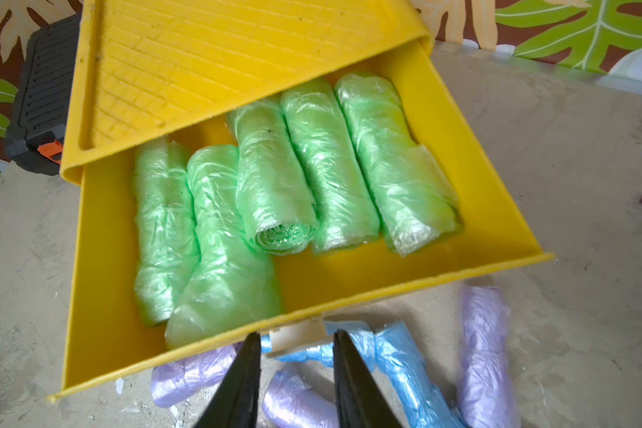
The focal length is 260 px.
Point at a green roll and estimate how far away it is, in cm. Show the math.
Location: (411, 190)
Endpoints: (362, 170), (425, 148)
Span in pixels = sqrt((425 - 362)^2 + (170 - 148)^2) = 67 px
Real span: about 3.4 cm
Depth = focal length * real span / span in pixels = 260 * 3.4 / 67 = 13.2 cm
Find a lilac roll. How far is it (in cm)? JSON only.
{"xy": [487, 406], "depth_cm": 21.1}
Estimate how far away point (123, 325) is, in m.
0.131
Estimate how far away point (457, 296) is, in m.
0.268
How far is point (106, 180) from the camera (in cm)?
14.6
